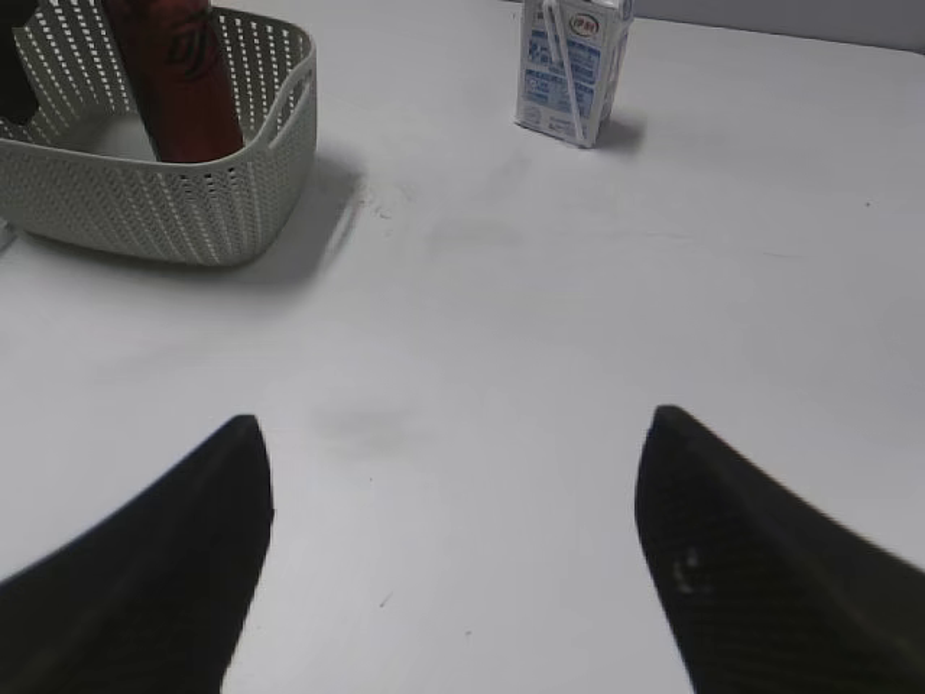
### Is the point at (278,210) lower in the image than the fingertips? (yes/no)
no

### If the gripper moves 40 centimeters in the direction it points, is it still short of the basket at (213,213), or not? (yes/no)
no

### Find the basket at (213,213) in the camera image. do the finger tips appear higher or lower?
lower

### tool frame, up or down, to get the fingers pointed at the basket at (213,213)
down

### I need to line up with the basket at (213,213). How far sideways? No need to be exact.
0.13 meters to the left

